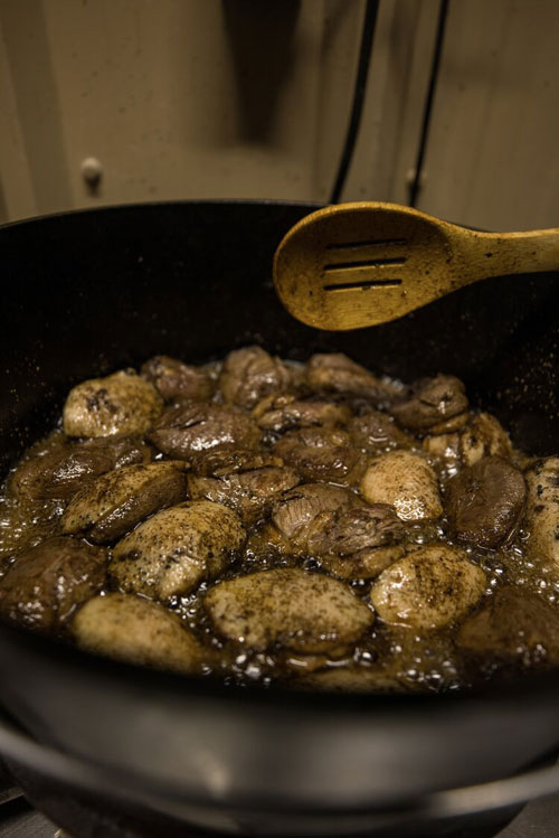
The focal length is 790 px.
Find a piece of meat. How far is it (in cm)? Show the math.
Location: (286, 610)
Edges: (204, 603), (371, 617)
Size in the image = sqrt((371 - 204)**2 + (617 - 603)**2) = 168 px
Real size ~ 7.3 cm
Distance from the camera = focal length * real size / size in the image = 790 * 7.3 / 168 = 34.3 cm
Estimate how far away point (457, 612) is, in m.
0.358
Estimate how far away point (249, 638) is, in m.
0.337
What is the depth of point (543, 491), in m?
0.414
